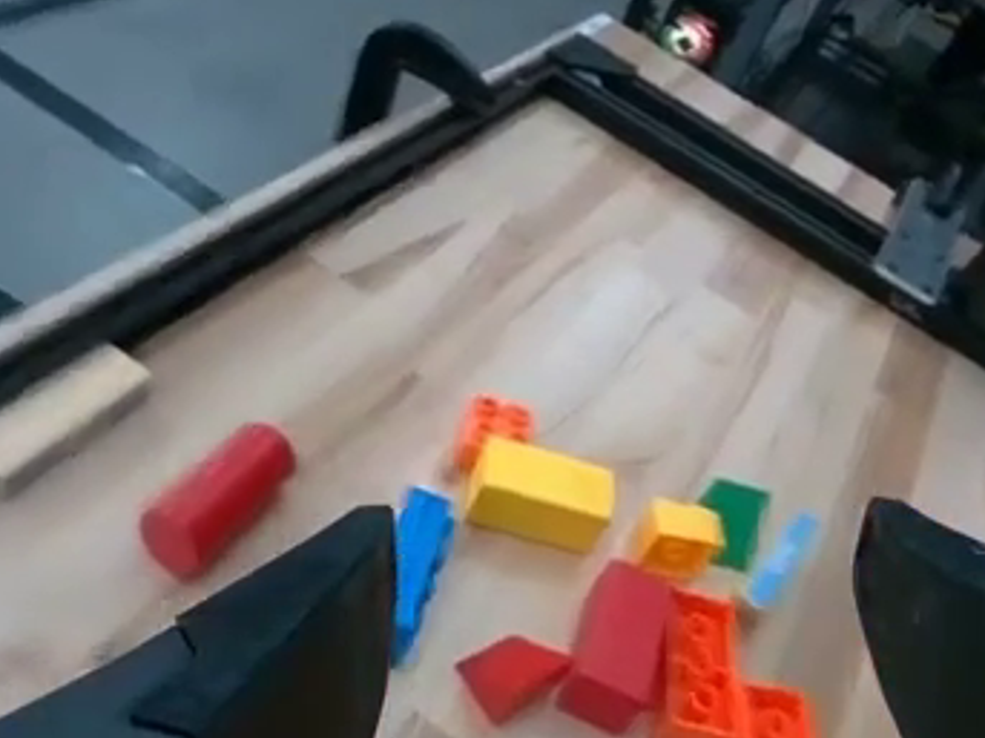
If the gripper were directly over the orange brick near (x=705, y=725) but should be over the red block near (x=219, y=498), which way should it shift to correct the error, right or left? left
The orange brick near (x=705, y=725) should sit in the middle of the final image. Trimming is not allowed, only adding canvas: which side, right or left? right
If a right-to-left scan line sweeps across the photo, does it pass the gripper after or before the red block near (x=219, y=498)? before
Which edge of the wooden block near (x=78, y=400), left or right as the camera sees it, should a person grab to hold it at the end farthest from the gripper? left
